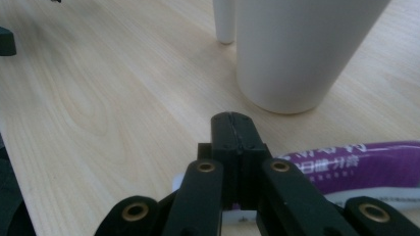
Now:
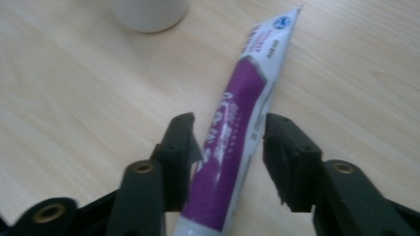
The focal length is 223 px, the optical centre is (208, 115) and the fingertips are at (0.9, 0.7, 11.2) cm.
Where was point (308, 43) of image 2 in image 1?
out of view
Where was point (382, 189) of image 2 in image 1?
out of view
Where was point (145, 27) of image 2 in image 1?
[270, 106]
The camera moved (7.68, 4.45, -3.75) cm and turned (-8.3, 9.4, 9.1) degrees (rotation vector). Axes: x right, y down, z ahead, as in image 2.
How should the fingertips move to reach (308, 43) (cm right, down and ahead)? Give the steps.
Same point in image 1: out of view, so can't triangulate
Estimated depth ≈ 19.7 cm
Right of the camera = (x − centre x) × depth ÷ focal length = (308 − 208) × 19.7 ÷ 223 = 8.8 cm
Down from the camera = (y − centre y) × depth ÷ focal length = (43 − 115) × 19.7 ÷ 223 = -6.4 cm
Offset = (right, down, depth) − fingertips = (8.8, -6.4, 19.7) − (0.9, 0.7, 11.2) = (7.9, -7.1, 8.5) cm
If I closed now, would that point be between the fingertips? no
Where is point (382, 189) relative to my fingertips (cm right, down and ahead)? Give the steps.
Same point in image 1: out of view, so can't triangulate
Estimated depth ≈ 15.0 cm
Right of the camera ≈ 11.9 cm
Down from the camera ≈ 5.1 cm
Offset = (right, down, depth) − fingertips = (11.9, 5.1, 15.0) − (0.9, 0.7, 11.2) = (11.0, 4.4, 3.8) cm
If I closed now, would that point be between the fingertips? no
